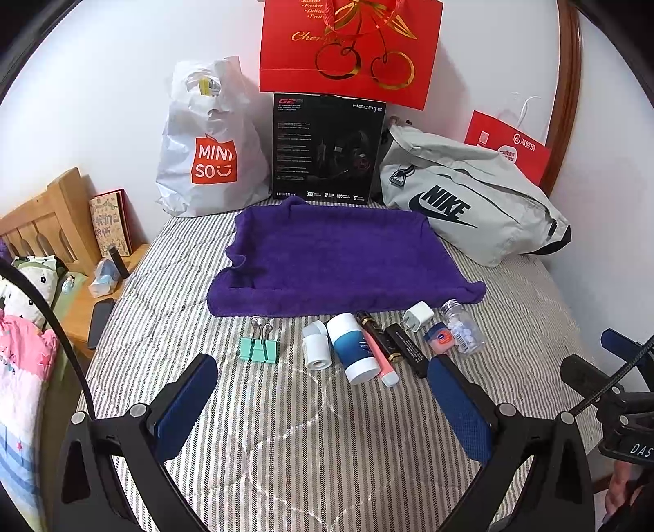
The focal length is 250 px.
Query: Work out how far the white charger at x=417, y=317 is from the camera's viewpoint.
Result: It's roughly 300 mm from the lens.
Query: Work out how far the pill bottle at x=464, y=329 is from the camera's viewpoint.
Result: It's roughly 291 mm from the lens.
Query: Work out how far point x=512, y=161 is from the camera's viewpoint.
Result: It's roughly 417 mm from the lens.
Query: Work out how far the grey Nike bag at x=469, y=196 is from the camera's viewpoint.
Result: It's roughly 385 mm from the lens.
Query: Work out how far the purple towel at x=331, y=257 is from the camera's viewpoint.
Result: It's roughly 392 mm from the lens.
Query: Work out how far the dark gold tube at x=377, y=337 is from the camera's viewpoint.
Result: It's roughly 286 mm from the lens.
